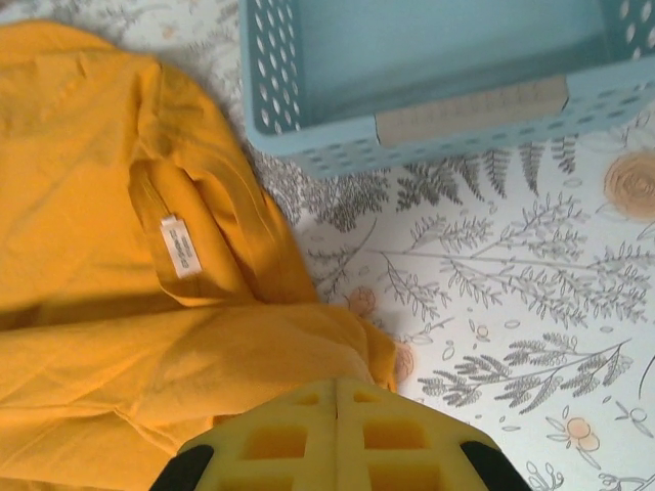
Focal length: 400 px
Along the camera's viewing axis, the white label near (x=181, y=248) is 28.6 centimetres out.
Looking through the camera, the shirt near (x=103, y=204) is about 29.7 centimetres away.
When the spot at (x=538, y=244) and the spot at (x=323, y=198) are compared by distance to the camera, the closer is the spot at (x=538, y=244).
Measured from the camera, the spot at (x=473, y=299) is 23.5 centimetres away.
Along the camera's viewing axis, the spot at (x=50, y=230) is 30.7 centimetres out.
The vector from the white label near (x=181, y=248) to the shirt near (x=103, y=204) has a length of 7.2 centimetres.
